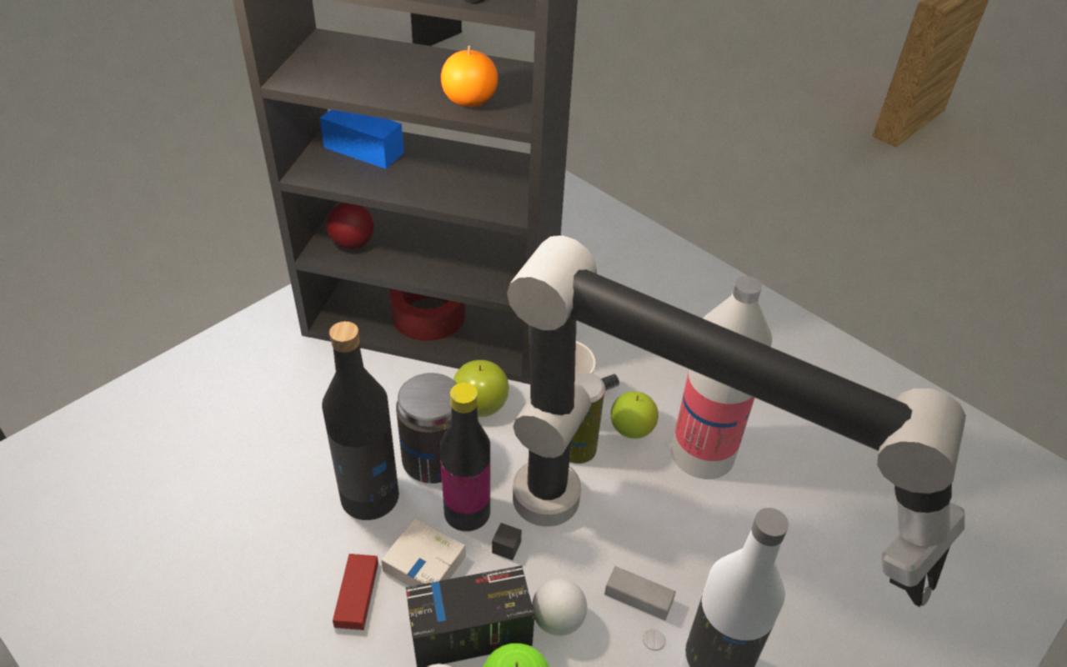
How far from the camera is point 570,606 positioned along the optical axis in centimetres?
101.4

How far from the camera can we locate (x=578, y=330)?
141.2 centimetres

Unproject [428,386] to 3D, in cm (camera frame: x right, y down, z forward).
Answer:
(-13.2, 6.7, 114.1)

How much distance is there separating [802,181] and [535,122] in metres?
2.42

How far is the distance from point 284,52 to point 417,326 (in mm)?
427

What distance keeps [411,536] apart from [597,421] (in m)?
0.28

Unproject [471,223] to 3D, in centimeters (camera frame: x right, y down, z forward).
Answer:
(-7.9, -13.9, 114.6)

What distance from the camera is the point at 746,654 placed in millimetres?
919

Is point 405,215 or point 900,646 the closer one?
point 900,646

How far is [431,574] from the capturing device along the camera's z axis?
3.517ft

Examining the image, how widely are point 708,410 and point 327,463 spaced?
509 mm

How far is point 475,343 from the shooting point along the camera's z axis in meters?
1.36

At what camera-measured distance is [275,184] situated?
1.18 metres

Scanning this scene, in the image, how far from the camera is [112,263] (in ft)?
9.12

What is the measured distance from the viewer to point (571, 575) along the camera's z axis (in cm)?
110.7

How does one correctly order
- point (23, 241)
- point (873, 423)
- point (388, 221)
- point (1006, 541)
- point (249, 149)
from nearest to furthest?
point (873, 423) → point (1006, 541) → point (388, 221) → point (23, 241) → point (249, 149)

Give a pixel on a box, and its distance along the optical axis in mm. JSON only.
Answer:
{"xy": [469, 615], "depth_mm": 986}
